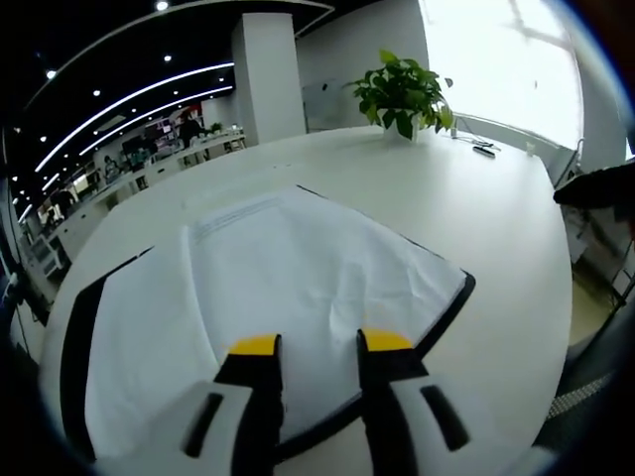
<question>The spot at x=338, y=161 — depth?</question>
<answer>48.2 cm.</answer>
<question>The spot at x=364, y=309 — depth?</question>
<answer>12.9 cm.</answer>
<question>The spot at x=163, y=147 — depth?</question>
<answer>314.2 cm.</answer>
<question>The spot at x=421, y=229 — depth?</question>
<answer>21.9 cm.</answer>
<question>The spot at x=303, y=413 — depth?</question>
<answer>7.9 cm.</answer>
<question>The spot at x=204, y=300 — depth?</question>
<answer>15.1 cm.</answer>
